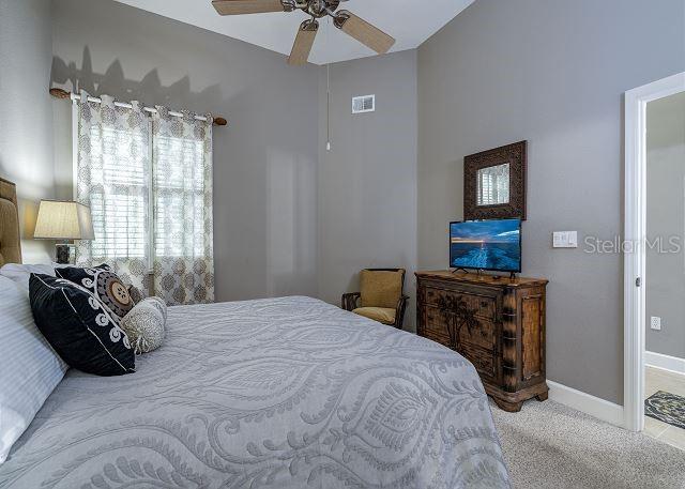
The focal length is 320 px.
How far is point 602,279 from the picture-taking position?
215 cm

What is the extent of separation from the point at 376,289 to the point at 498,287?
1.56m

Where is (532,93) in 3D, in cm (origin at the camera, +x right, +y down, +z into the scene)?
(151, -120, 256)

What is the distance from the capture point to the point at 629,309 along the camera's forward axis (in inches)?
78.3

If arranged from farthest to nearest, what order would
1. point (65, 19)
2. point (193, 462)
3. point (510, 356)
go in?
point (65, 19), point (510, 356), point (193, 462)

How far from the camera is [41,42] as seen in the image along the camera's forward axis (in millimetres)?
2473

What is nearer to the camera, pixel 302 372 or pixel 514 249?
pixel 302 372

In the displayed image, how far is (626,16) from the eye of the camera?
2.01 meters

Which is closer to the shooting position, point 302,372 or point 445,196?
point 302,372

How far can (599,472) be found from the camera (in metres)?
1.62

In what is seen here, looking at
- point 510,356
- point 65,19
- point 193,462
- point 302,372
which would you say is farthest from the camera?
point 65,19

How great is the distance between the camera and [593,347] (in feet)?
7.21

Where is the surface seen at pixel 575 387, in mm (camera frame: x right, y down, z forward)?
(1649, 1016, 2285)

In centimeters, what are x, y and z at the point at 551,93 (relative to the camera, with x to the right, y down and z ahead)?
(157, -113, 242)

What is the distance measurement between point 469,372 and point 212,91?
355cm

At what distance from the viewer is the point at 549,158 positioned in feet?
8.02

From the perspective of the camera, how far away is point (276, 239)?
3.80 m

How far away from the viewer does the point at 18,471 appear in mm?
657

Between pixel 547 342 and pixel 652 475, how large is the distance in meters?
0.93

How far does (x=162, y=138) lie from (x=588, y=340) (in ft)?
12.7

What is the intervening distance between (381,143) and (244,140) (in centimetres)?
160

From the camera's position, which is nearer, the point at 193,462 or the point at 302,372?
the point at 193,462

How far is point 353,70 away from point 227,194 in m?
2.15
